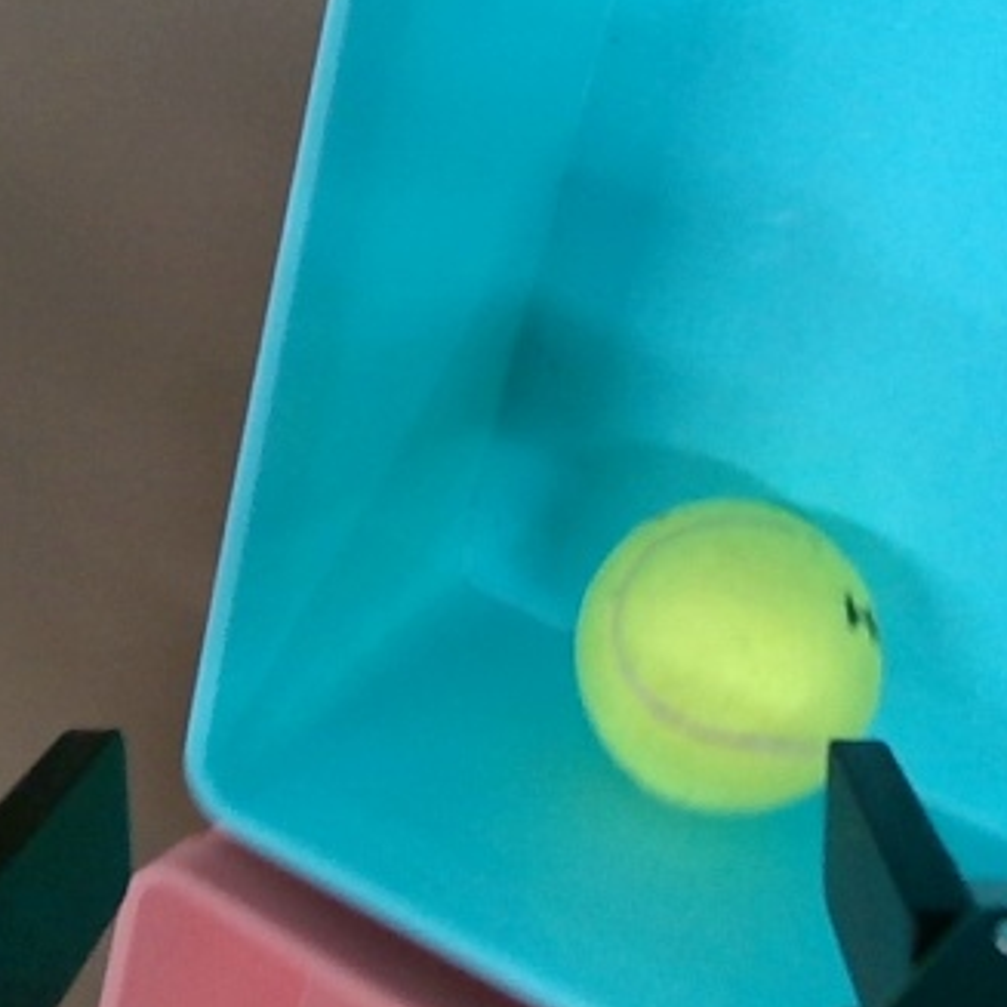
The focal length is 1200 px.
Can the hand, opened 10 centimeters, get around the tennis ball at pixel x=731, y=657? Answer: Yes.
